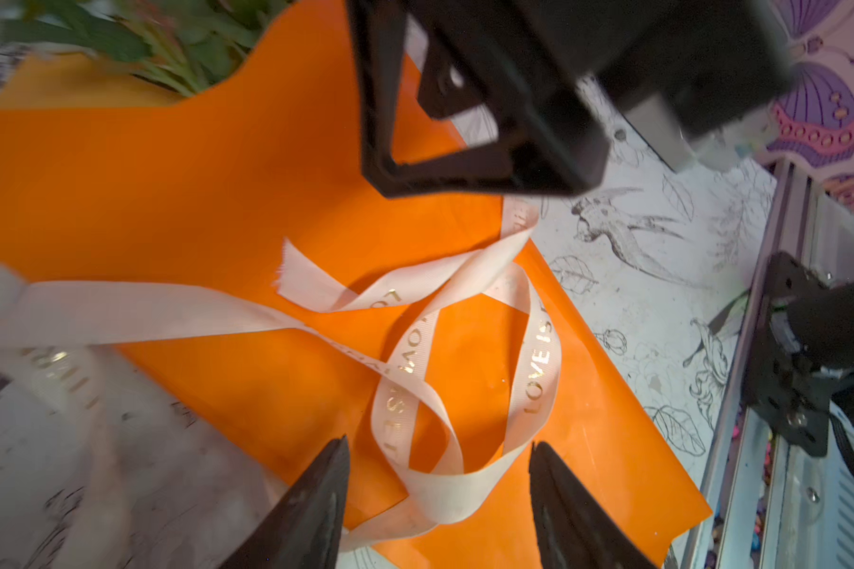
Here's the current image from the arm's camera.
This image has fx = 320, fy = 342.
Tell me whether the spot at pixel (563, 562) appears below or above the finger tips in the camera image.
Below
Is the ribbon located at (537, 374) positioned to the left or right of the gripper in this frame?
Right
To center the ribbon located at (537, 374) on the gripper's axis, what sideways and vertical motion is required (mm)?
58 mm to the right, 39 mm down
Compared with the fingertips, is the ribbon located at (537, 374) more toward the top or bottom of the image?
Top
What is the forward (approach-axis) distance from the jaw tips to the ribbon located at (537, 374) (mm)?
76 mm
